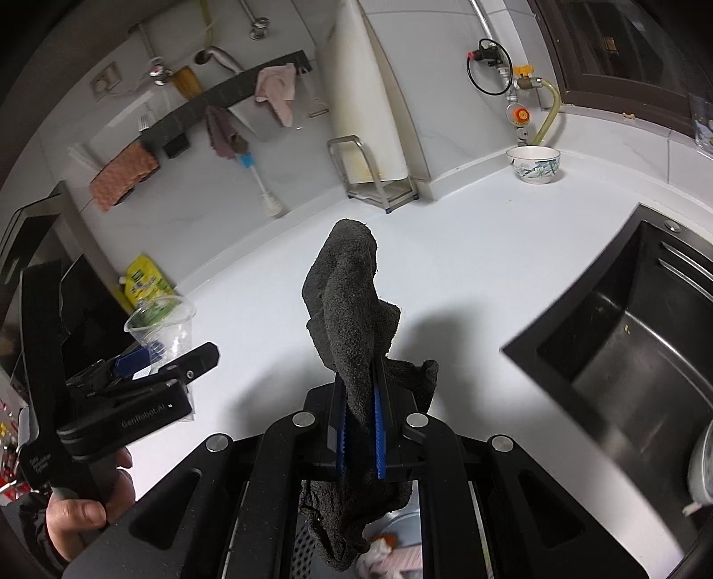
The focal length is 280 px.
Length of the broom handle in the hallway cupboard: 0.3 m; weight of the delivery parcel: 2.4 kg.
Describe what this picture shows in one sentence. A black gripper holds a dark cloth over a white kitchen counter, with a dark sink on the right, utensils and cloths hanging on the tiled wall, and a hand holding another black device on the left.
Looking at this photo, what's the depth of the point at column 154, row 183? Measure in inches. Roughly 19.1 in.
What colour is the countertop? The countertop is white.
Is the point at column 422, row 133 less than 30 in out from the lens? (yes/no) Yes.
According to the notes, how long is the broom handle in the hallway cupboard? The broom handle is 0.3 m long.
Would you say the dark grey terry cloth @ column 351, row 311 lies more than 10 in from where the camera is? (yes/no) No.
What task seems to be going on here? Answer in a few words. Handling a cloth with a gripper
